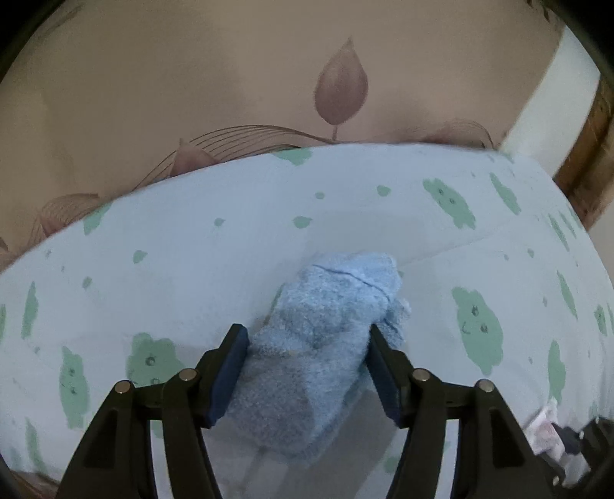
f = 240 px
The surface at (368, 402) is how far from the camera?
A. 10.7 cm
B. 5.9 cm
A
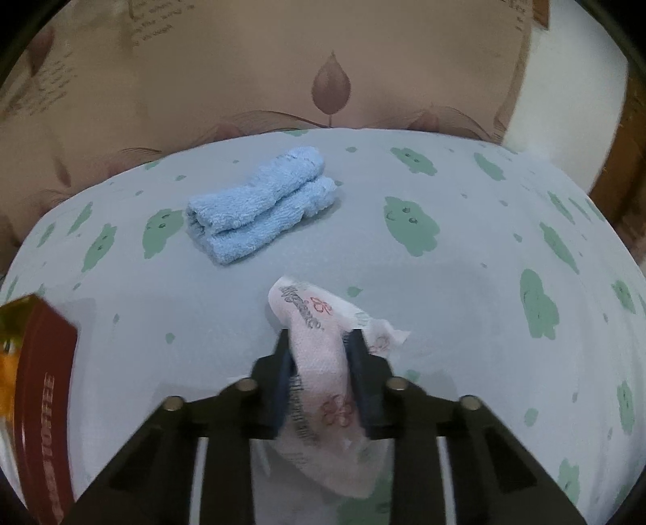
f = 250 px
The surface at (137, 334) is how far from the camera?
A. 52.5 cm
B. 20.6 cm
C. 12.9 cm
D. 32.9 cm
C
